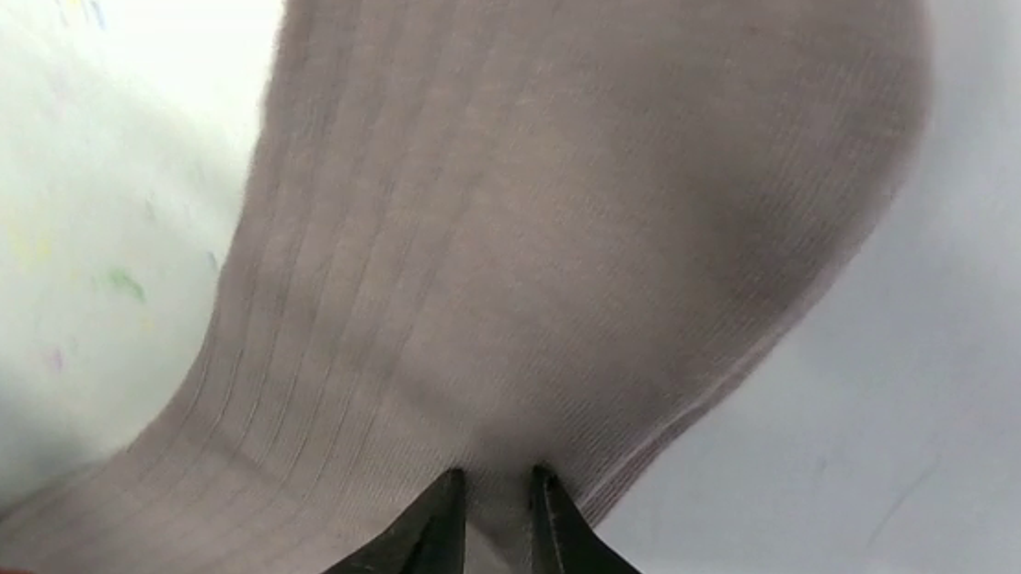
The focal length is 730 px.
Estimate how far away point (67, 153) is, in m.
0.120
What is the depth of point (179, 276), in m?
0.132
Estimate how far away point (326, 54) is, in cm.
10.5
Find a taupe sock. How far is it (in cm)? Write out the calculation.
Pixel: (554, 188)
Opposite edges: (255, 156), (710, 406)
Size in pixels = √((710 - 255)² + (406 - 156)²) = 519 px
Real size ≈ 8.7 cm
Depth = focal length · real size / size in pixels = 730 · 8.7 / 519 = 12.2 cm
